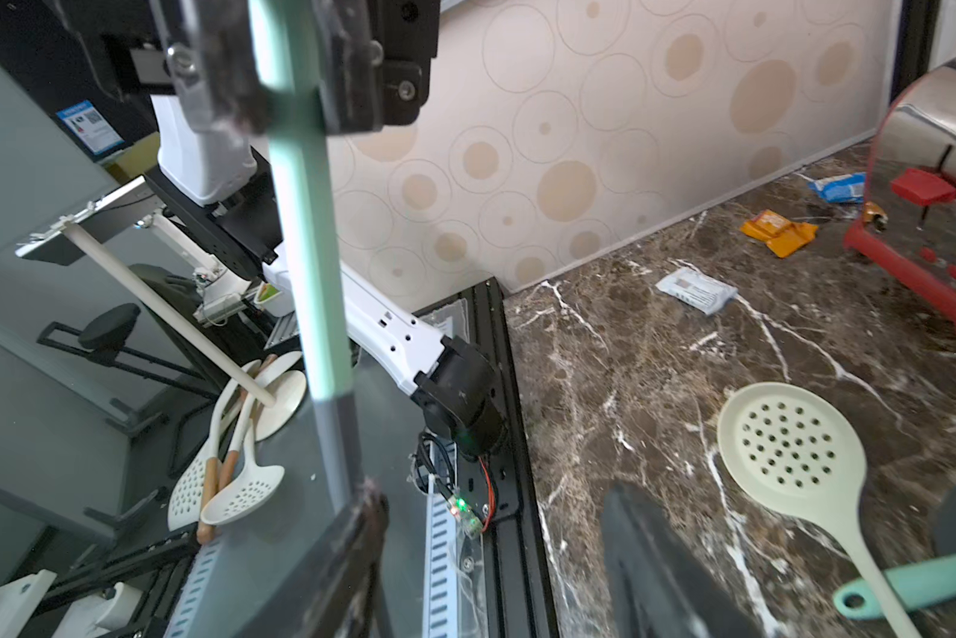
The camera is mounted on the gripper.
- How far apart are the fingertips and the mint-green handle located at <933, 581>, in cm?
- 37.9cm.
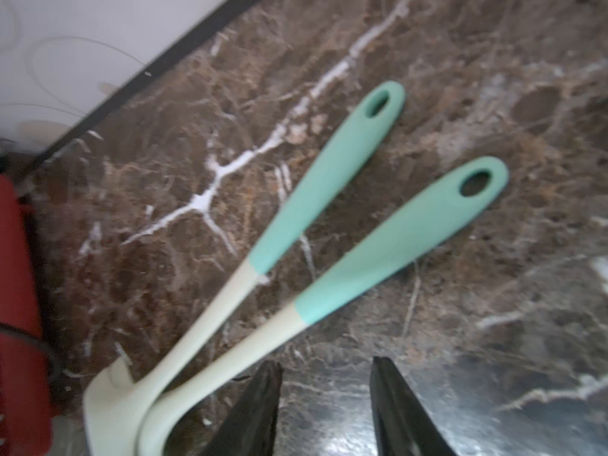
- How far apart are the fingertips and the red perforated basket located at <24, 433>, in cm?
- 35.6cm.
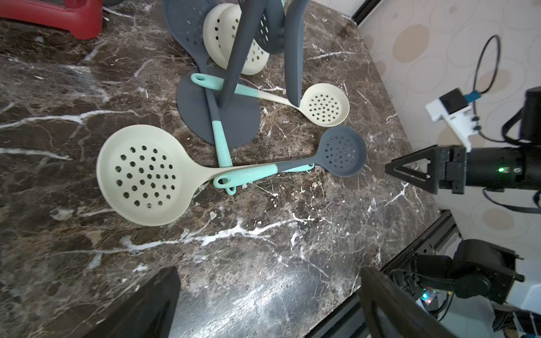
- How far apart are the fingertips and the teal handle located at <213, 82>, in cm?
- 27.5cm.
